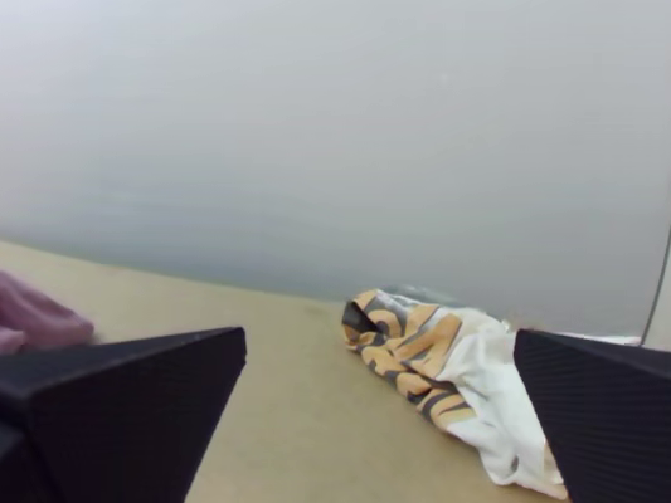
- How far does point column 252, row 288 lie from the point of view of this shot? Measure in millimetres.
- 623mm
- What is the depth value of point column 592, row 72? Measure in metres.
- 0.526m
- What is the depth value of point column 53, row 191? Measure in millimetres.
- 603mm
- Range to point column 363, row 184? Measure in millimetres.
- 586mm
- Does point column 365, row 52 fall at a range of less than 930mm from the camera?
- yes
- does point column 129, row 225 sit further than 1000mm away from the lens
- no
